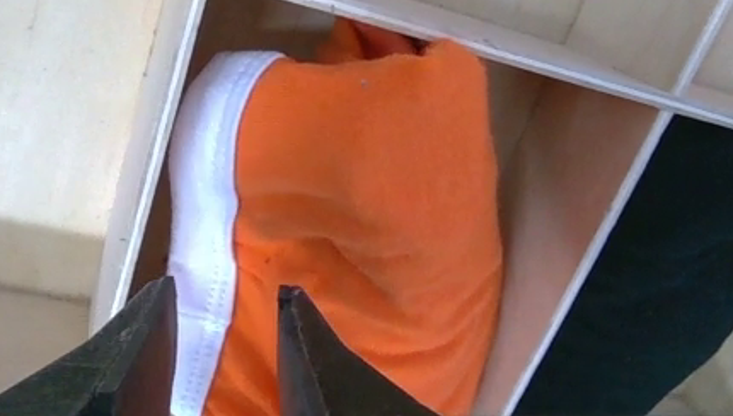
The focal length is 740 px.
Find the distance between point (135, 195) and the camera. Measure in centimetres. Number only.
Answer:
15.6
What's the length of the vector from point (220, 304) to point (246, 190)? Measure in centimetres. Number only.
Answer:
2.9
How far from point (677, 154) is point (370, 5)? Measure in centimetres. Number only.
Answer:
8.6
What's the camera's distance to point (220, 304)? Measure in centimetres. Number only.
Answer:
17.2
